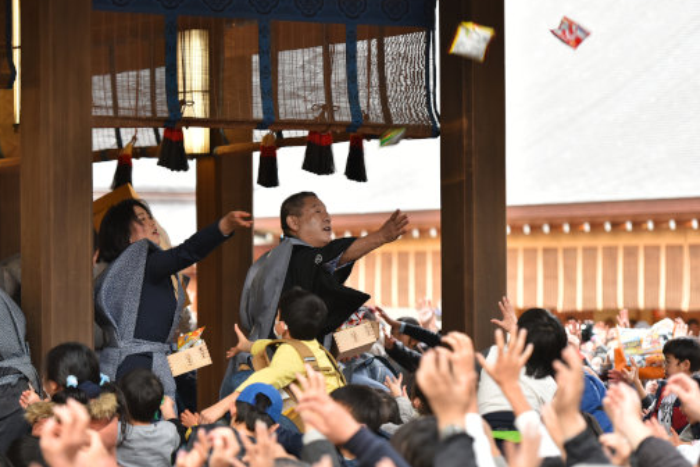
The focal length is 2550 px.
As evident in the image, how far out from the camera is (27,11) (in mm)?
10462

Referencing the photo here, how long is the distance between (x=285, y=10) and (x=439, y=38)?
0.74 m

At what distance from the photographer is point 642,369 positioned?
54.5 ft

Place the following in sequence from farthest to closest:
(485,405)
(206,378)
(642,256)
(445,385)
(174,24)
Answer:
(642,256)
(206,378)
(174,24)
(485,405)
(445,385)

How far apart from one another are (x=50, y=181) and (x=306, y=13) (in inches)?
85.2

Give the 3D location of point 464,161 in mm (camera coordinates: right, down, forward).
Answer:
(534, -333, 11875)

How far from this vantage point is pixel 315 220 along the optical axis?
12047 millimetres

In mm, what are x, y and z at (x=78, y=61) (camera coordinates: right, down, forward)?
(-1110, -701, 10415)

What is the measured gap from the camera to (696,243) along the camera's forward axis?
97.8ft

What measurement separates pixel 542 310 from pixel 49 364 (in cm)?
185

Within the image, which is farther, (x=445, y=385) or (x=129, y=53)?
(x=129, y=53)

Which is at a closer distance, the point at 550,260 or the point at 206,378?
the point at 206,378

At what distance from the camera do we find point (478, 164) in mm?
11859

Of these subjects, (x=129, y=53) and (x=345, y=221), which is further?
(x=345, y=221)

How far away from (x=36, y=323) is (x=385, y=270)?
25.6m

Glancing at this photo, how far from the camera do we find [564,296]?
1263 inches

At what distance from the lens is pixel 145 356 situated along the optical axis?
36.8ft

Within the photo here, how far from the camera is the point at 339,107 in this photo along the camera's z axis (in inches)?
492

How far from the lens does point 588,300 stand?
3192cm

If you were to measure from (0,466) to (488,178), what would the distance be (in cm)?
489

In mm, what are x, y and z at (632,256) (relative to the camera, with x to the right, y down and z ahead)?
(3420, 277, 30826)

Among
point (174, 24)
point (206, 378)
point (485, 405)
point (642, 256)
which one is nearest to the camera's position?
point (485, 405)

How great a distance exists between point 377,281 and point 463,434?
30.1m
